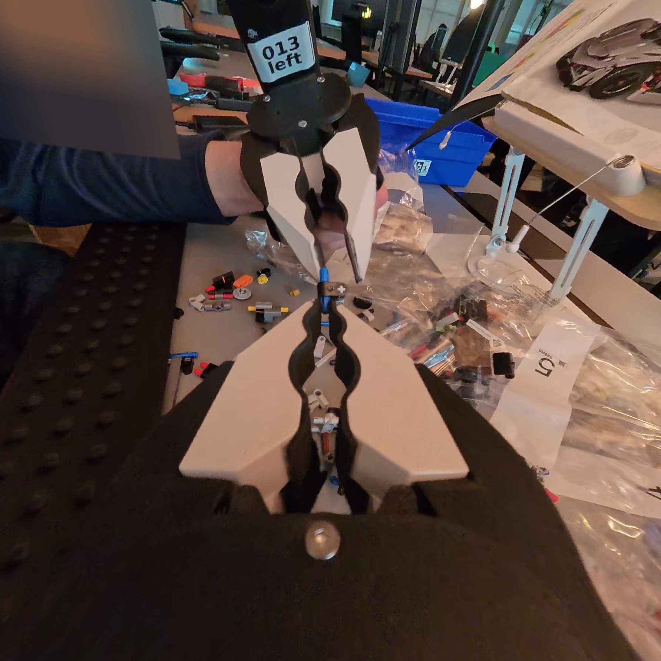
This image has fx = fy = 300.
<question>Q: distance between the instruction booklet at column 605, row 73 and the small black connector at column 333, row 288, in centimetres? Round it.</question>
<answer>Roughly 36 centimetres.</answer>
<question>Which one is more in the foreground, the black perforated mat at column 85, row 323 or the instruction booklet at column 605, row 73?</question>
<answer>Pretty sure it's the black perforated mat.</answer>
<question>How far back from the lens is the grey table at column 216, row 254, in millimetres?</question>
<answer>About 361 millimetres from the camera.</answer>
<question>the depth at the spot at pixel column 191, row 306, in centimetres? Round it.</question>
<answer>Depth: 30 centimetres.</answer>
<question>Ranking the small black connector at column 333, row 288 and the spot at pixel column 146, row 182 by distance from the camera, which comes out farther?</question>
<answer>That would be the spot at pixel column 146, row 182.</answer>
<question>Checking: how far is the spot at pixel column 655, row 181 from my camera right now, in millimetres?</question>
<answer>Roughly 226 millimetres.</answer>
